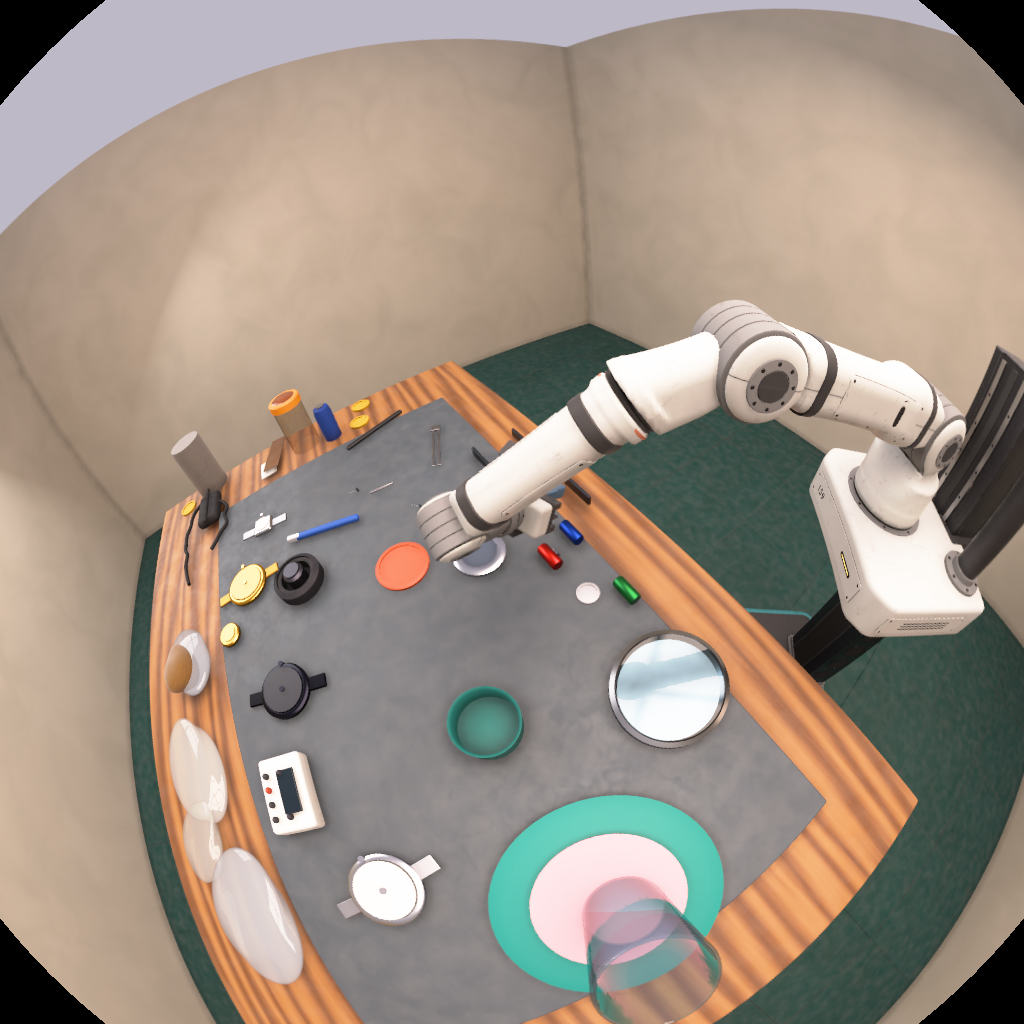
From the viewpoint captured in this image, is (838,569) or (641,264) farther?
(641,264)

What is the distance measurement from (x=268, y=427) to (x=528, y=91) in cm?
310.7

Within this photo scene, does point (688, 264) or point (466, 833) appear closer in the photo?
point (466, 833)

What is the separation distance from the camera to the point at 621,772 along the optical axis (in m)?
0.486

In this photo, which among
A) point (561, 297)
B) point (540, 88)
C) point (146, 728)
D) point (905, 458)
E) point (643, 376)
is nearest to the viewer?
point (643, 376)

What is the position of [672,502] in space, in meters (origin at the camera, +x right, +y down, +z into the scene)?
(0.776, -0.046, 1.798)

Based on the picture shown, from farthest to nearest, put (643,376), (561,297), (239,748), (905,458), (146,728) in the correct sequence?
(561,297) > (146,728) > (239,748) > (905,458) > (643,376)

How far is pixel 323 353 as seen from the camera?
7.586 feet

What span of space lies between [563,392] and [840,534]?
2.238 meters

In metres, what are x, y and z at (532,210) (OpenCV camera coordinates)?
(0.154, -2.272, 2.363)

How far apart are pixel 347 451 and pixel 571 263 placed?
2.757m

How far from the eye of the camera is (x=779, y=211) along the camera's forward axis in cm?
132.7

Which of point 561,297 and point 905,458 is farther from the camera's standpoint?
point 561,297

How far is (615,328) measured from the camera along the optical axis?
10.097 feet

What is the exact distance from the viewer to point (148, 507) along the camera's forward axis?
2078 millimetres

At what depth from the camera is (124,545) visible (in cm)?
185.9

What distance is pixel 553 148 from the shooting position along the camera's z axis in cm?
205.5

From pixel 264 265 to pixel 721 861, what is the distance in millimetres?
3023

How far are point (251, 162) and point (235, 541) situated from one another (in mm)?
2220

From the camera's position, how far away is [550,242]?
8.586 feet

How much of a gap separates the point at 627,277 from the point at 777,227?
4.480 feet

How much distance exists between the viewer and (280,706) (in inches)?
23.07

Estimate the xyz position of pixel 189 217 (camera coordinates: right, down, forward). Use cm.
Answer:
(-184.4, -168.4, 124.5)
